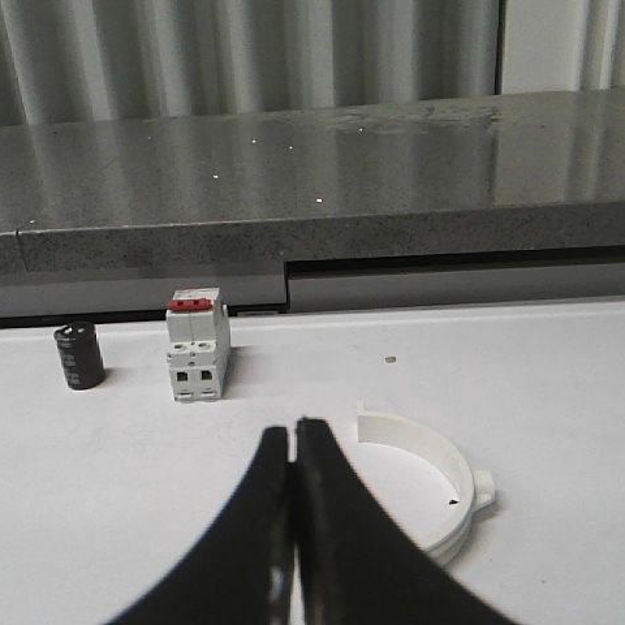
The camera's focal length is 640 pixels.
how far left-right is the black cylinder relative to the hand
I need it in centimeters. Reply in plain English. About 16.8 centimeters to the left.
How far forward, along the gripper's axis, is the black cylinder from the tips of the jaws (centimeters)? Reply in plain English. 34.6 centimeters more.
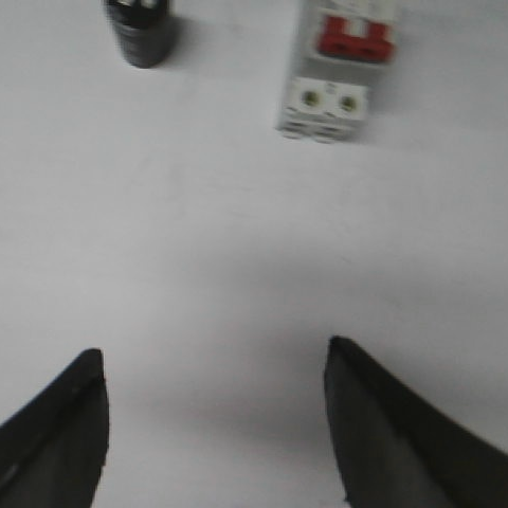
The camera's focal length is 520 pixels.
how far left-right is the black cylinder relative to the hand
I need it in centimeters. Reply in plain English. About 3.5 centimeters to the left.
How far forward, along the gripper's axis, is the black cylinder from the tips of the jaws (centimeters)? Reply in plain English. 15.9 centimeters more.
